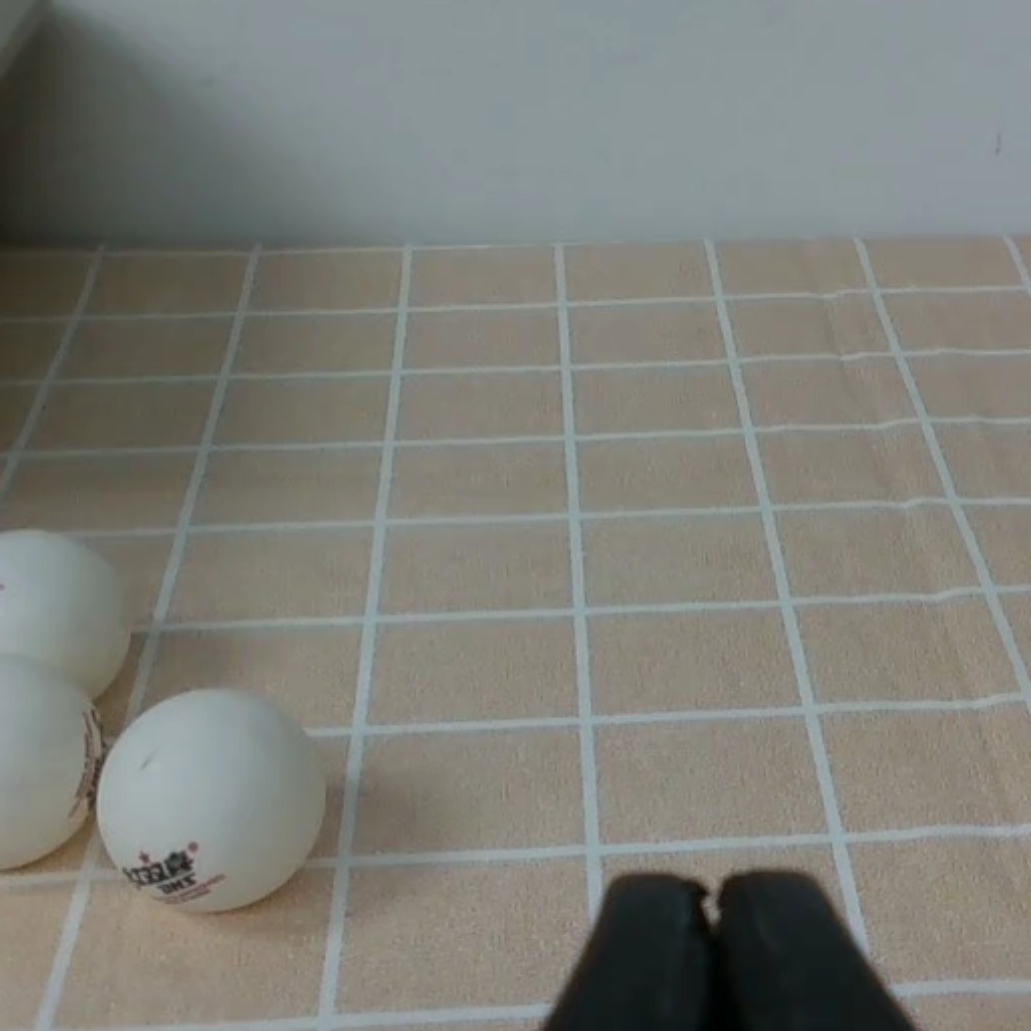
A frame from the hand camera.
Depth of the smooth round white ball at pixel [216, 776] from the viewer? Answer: About 31.8 cm
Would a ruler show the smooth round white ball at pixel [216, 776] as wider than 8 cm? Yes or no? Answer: No
